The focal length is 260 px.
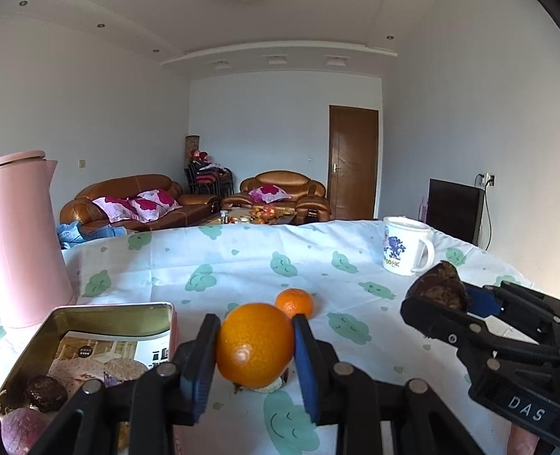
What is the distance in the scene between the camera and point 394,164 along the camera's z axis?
11.772 ft

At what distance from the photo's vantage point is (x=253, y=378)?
0.087 m

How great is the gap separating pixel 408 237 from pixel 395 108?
3.850 meters

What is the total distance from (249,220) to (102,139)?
2153 millimetres

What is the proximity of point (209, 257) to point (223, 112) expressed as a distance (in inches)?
179.61

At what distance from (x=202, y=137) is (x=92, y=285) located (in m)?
4.670

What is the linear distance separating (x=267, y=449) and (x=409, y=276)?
16.13 inches

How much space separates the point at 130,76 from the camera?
105.05 inches

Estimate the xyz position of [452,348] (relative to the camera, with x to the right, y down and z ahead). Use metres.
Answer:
(0.214, 0.136, 0.228)

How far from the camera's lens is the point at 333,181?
4.374m

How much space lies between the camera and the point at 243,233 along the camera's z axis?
0.466 meters

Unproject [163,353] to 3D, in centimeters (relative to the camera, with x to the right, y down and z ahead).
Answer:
(-11.4, 12.3, 20.8)

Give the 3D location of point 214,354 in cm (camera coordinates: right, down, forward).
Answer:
(-2.6, 5.1, 9.0)

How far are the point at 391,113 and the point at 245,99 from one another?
100.01 inches

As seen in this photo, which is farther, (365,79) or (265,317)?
(365,79)

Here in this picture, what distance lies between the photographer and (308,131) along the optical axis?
422.0 centimetres

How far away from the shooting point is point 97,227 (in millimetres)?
1739

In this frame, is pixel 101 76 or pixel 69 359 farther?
pixel 101 76

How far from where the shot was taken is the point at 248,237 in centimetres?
46.3

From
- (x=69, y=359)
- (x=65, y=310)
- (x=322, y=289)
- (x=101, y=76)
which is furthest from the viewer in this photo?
(x=101, y=76)

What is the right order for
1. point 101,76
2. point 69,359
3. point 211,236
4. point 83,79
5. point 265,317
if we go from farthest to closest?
point 101,76, point 83,79, point 211,236, point 69,359, point 265,317

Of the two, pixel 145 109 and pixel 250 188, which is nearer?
pixel 145 109

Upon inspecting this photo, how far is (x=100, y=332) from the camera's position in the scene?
0.213 m
